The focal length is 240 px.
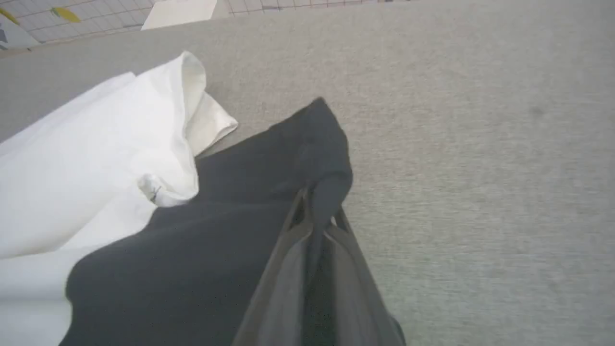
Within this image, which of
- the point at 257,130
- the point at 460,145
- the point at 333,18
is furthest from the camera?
the point at 333,18

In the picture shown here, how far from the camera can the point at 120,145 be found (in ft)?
0.535

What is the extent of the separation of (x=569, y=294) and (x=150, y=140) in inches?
10.48

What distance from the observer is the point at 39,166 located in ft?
0.509

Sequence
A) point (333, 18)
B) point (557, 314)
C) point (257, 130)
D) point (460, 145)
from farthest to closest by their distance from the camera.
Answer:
point (333, 18) > point (257, 130) > point (460, 145) > point (557, 314)

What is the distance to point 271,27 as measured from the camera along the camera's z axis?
0.799 ft

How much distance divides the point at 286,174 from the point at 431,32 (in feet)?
0.606

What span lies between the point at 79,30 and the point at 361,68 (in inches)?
42.91

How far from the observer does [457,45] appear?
0.197m

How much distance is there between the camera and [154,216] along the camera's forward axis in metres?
0.158

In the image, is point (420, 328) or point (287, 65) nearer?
point (420, 328)

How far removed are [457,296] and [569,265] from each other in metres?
0.064

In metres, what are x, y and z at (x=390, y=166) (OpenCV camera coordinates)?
(0.055, -0.004, 0.154)

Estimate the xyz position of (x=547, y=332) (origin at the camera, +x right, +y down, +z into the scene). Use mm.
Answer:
(120, 79, 110)

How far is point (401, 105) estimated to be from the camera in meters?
0.174

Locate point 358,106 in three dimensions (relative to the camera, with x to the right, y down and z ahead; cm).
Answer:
(3.9, -4.9, 17.8)

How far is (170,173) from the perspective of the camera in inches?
6.49

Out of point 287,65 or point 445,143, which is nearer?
point 445,143

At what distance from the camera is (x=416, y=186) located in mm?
147

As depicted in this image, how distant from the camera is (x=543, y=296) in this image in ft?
0.380

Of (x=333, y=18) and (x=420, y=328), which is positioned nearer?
(x=420, y=328)

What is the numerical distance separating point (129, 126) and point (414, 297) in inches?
8.21
